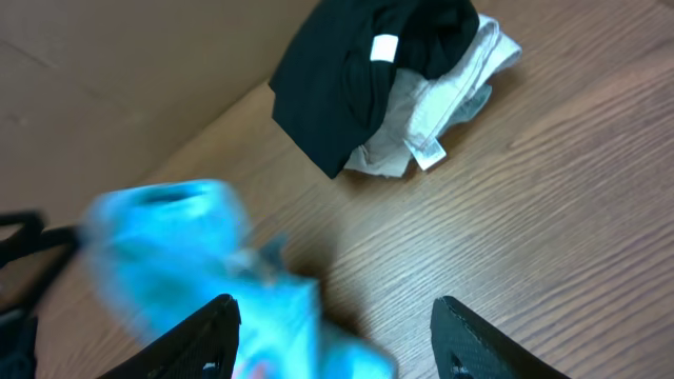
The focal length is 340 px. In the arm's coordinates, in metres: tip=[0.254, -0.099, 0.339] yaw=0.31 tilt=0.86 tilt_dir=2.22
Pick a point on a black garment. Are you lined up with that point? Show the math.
Black garment: at (331, 85)
Spot straight below the gripper: (440, 320)
Offset right in the picture ~ -0.088 m
Offset up in the picture ~ 0.256 m
Picture right, in the arm's axes = (cos(yaw), sin(yaw)) = (cos(0.31), sin(0.31)) = (0.952, 0.305)
Picture up, in the arm's axes = (-sin(yaw), cos(yaw)) = (-0.305, 0.952)
Move = offset right * picture right + offset up * picture up = -0.088 * (0.952, 0.305) + 0.256 * (-0.305, 0.952) = (-0.162, 0.217) m
Target = tip + move = (0.254, -0.099) + (-0.162, 0.217) = (0.092, 0.118) m
Length of the move = sqrt((-0.162)**2 + 0.217**2) = 0.271 m
Lined up (within 0.02 m)? 0.271 >= 0.02, so no
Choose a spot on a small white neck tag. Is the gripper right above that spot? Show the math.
Small white neck tag: at (384, 42)
Spot straight below the gripper: (440, 320)
Offset right in the picture ~ -0.016 m
Offset up in the picture ~ 0.274 m
Picture right, in the arm's axes = (cos(yaw), sin(yaw)) = (cos(0.31), sin(0.31)) = (0.952, 0.305)
Picture up, in the arm's axes = (-sin(yaw), cos(yaw)) = (-0.305, 0.952)
Move = offset right * picture right + offset up * picture up = -0.016 * (0.952, 0.305) + 0.274 * (-0.305, 0.952) = (-0.099, 0.256) m
Target = tip + move = (0.254, -0.099) + (-0.099, 0.256) = (0.155, 0.157) m
Length of the move = sqrt((-0.099)**2 + 0.256**2) = 0.274 m
Lined up (within 0.02 m)? 0.274 >= 0.02, so no
